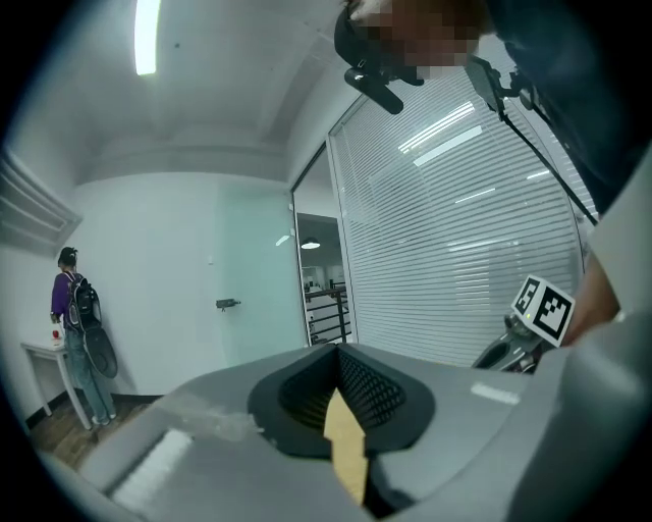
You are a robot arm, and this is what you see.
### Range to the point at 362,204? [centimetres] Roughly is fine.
Its depth is about 88 centimetres.

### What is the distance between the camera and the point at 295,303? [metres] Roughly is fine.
1.67 metres, roughly.

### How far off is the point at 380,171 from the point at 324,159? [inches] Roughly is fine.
Best guess: 37 inches.

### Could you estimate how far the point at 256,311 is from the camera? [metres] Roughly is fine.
It's roughly 1.43 metres from the lens.

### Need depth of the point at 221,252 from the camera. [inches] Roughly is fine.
It's about 53 inches away.

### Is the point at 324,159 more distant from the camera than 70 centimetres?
yes

